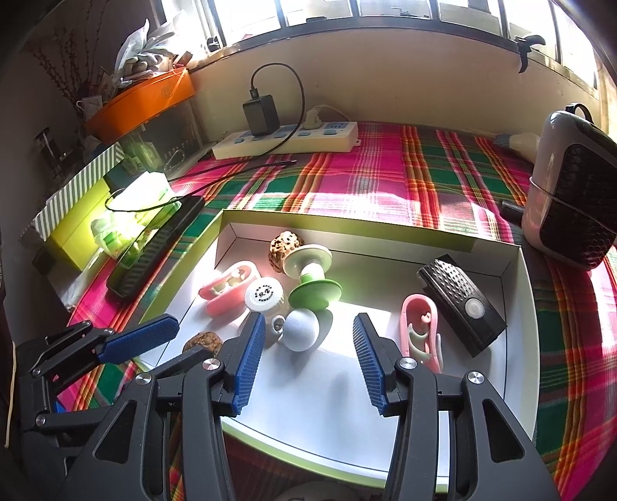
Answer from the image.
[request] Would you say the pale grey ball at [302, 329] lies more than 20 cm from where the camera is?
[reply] Nope.
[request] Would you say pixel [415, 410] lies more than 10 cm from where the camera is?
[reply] Nope.
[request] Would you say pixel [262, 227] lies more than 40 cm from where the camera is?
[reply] Nope.
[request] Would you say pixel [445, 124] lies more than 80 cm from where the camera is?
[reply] Nope.
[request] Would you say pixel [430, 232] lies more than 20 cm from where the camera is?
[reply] Nope.
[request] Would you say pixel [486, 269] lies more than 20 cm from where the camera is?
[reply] Nope.
